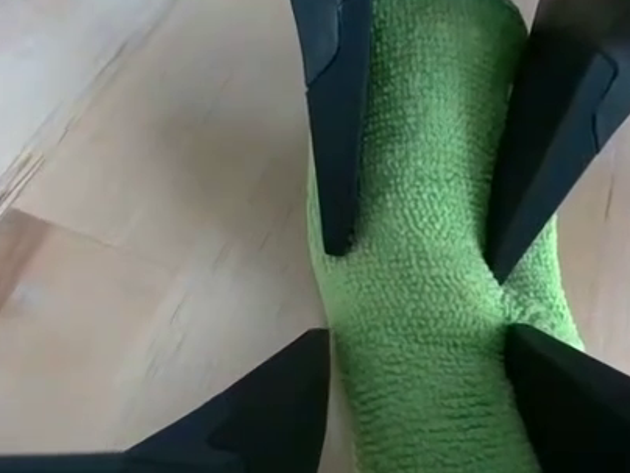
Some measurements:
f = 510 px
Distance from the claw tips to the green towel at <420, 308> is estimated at 1.2 cm.
